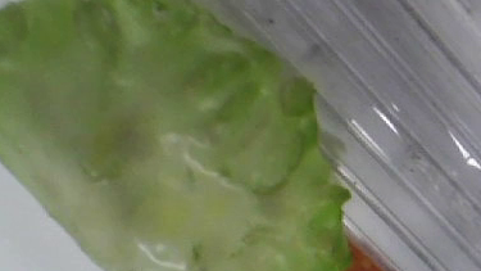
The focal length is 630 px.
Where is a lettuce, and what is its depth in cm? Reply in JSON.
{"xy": [159, 132], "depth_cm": 15.0}
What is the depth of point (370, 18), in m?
0.17
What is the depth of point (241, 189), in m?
0.16
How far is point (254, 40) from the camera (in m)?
0.17
